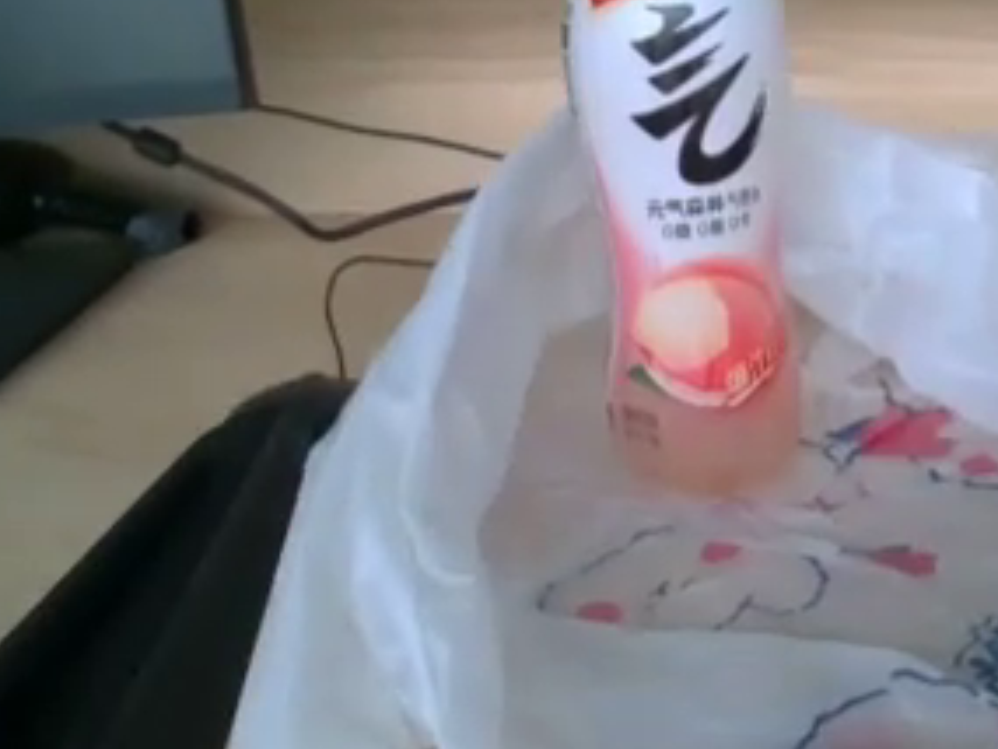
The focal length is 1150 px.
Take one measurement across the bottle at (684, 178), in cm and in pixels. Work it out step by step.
True span: about 5.6 cm
Edges: (595, 186), (780, 170)
Apparent span = sqrt((780 - 595)^2 + (186 - 170)^2) = 186 px
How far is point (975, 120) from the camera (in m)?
0.576
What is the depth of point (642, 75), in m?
0.317
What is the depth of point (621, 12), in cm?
31.4
